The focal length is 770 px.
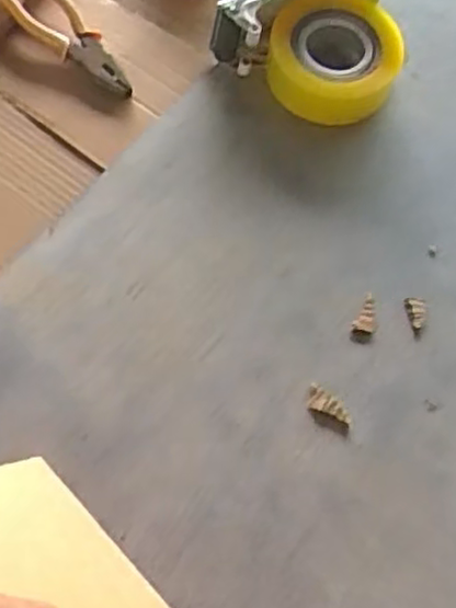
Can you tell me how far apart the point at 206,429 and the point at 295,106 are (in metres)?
0.31

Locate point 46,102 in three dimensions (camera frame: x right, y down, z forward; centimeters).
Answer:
(-17.0, -18.9, 71.0)

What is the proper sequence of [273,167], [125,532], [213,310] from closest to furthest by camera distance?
[125,532], [213,310], [273,167]

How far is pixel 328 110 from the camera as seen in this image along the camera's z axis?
69.7 cm

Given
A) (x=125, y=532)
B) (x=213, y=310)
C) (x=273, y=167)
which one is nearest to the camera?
(x=125, y=532)

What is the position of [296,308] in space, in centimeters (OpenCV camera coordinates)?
(5.6, 0.3, 63.8)

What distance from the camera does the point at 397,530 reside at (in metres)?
0.58

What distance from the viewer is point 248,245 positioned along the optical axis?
658 mm

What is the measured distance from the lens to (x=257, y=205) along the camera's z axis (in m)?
0.68

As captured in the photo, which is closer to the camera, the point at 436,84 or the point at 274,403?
the point at 274,403

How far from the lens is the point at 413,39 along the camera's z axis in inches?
29.37

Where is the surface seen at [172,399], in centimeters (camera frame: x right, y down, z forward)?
(-4.3, 7.3, 60.2)

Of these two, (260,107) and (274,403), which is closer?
(274,403)

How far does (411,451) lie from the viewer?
604 mm

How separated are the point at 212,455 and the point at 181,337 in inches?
3.70

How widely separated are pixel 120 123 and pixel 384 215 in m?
0.26

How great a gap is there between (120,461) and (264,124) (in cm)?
33.8

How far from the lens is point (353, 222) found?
675mm

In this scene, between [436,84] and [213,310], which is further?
[436,84]

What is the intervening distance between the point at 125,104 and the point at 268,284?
0.22 meters

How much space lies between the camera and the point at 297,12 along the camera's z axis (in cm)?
69.4

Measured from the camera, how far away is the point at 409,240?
672 mm

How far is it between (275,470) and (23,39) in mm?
468
